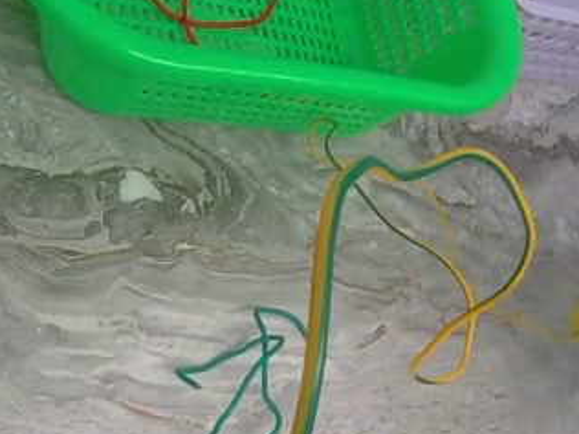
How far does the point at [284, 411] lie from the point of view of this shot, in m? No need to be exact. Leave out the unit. 0.35
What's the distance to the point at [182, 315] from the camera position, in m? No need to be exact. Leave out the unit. 0.34
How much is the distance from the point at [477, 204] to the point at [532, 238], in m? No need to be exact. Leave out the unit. 0.04
